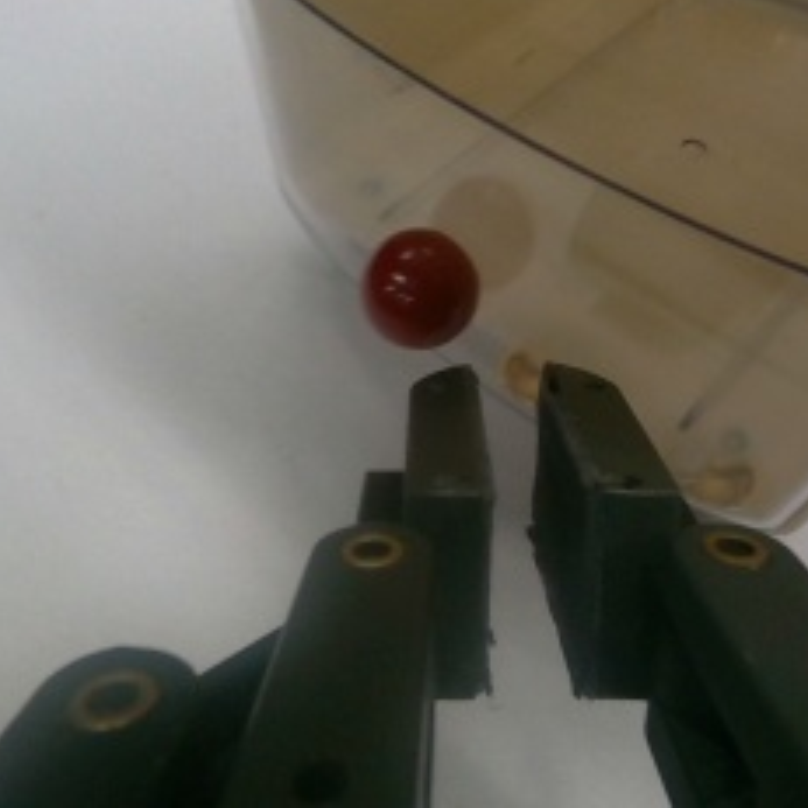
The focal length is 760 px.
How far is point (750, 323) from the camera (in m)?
0.15
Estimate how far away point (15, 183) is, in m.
0.20
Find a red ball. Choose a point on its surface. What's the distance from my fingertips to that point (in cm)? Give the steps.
Where the fingertips would meet: at (499, 431), depth ≈ 11.2 cm
Red ball: at (421, 285), depth ≈ 10.4 cm
Forward = object depth - fingertip depth = 10.4 - 11.2 = -0.8 cm
Right of the fingertips ≈ -1.1 cm
Down from the fingertips ≈ -2.0 cm
Total distance = √(forward² + right² + down²) = √((-0.8)² + (-1.1)² + (-2.0)²) = 2.4 cm
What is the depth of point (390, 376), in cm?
16.6
